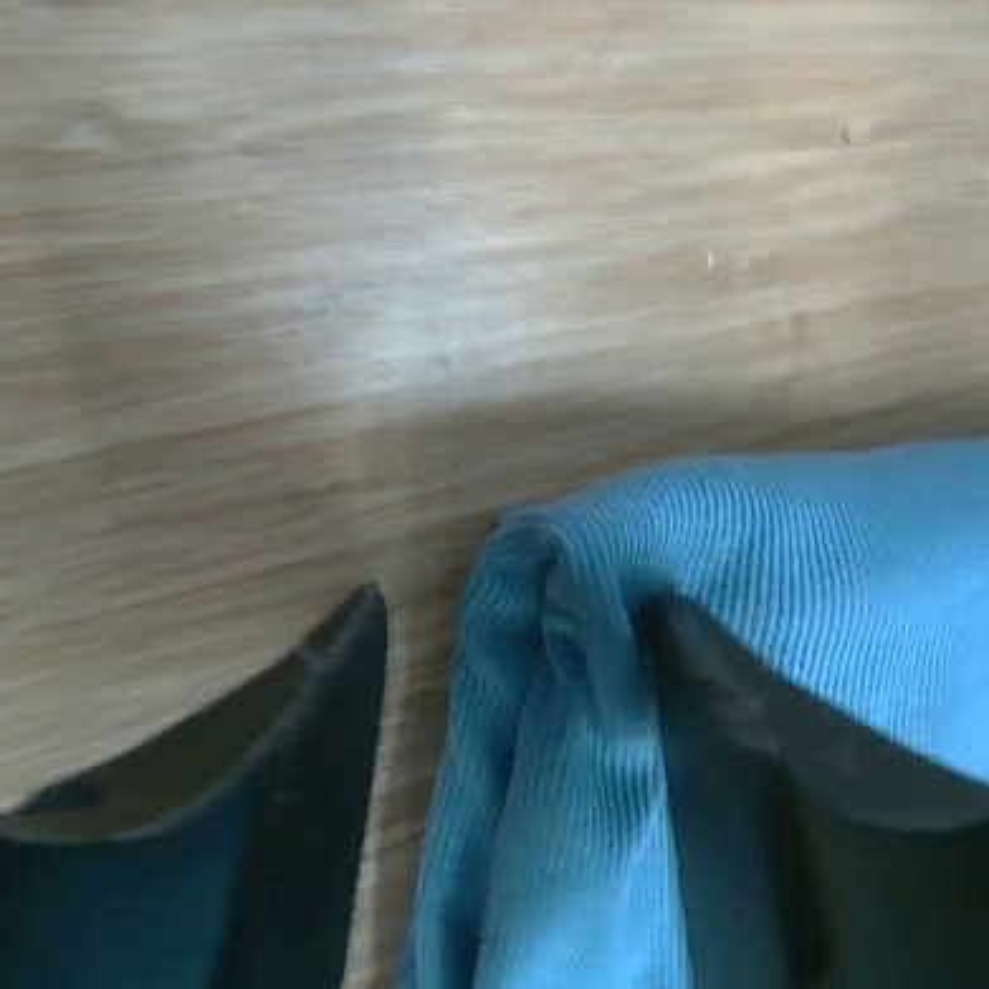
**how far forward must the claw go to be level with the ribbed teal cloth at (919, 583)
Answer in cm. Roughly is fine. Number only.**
1

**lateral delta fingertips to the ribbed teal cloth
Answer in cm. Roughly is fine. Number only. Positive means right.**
6

